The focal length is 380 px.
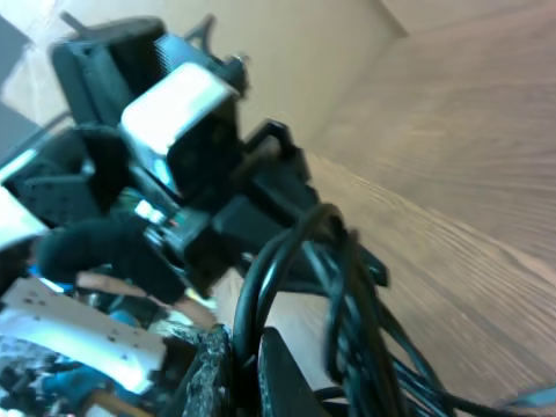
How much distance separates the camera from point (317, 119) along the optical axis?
1031 mm

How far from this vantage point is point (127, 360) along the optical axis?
0.447m

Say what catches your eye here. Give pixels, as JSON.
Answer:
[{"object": "cables", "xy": [352, 302]}]

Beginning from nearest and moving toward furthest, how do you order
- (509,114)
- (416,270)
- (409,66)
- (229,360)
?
1. (229,360)
2. (416,270)
3. (509,114)
4. (409,66)

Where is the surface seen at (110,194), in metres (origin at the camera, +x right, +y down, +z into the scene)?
(-0.122, -0.011, 0.266)

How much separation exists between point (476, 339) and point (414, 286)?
0.104 meters

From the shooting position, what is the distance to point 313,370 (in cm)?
50.0

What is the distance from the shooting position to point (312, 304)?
592 millimetres

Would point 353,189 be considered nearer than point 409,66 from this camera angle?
Yes

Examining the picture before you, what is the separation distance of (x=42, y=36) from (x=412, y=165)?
86.1 cm

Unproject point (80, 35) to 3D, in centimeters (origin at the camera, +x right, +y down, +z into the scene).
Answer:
(-12.0, -10.5, 21.9)

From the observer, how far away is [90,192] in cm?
25.2

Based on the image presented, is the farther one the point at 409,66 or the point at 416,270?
the point at 409,66

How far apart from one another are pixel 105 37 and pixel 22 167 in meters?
0.125

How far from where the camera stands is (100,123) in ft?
0.787

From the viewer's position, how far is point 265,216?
18.5 centimetres

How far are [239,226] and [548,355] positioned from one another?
28.9cm

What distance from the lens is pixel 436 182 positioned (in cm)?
54.5
